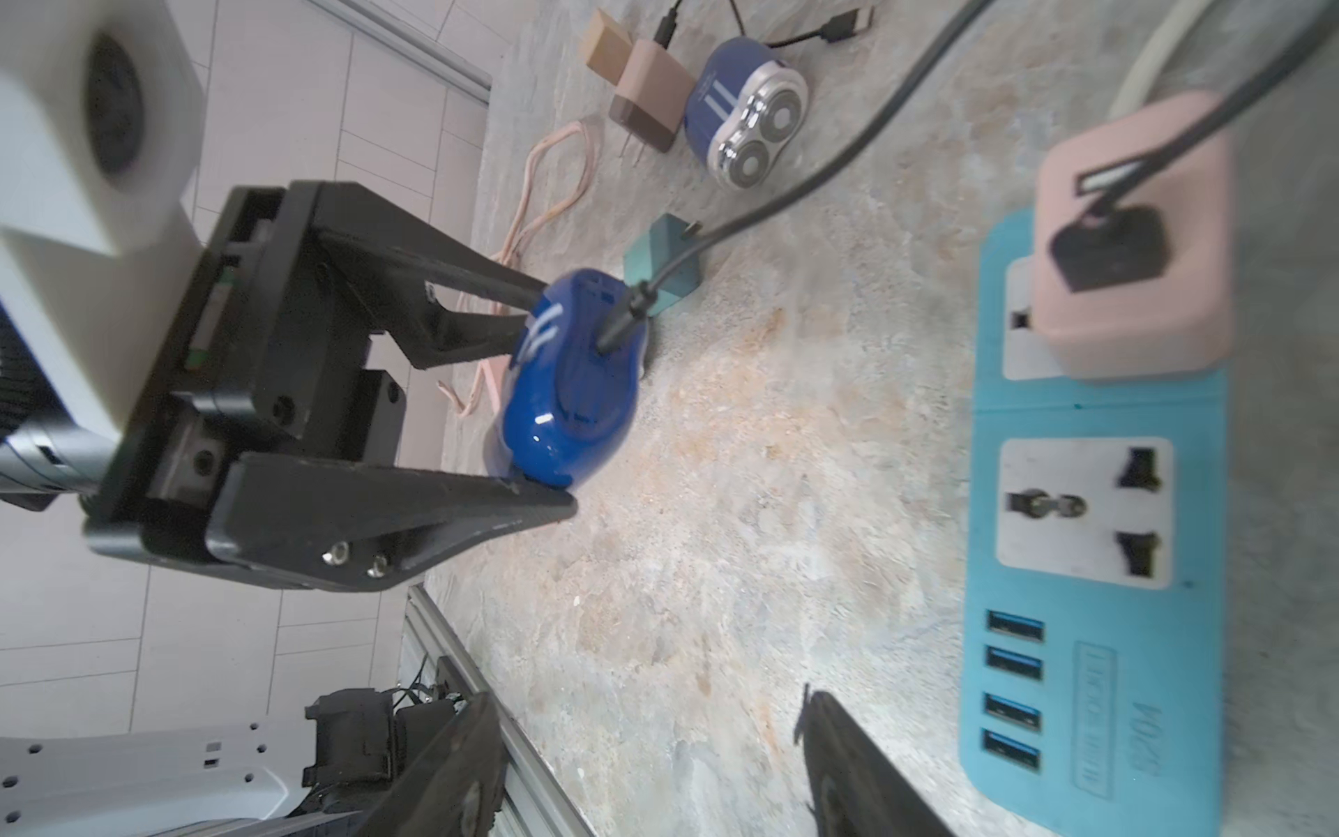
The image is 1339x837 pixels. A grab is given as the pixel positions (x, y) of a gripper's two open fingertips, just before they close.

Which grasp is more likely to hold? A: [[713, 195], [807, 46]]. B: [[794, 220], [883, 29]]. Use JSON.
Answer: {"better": "A", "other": "misses"}

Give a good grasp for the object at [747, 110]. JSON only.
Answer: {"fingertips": [[709, 193], [803, 41]]}

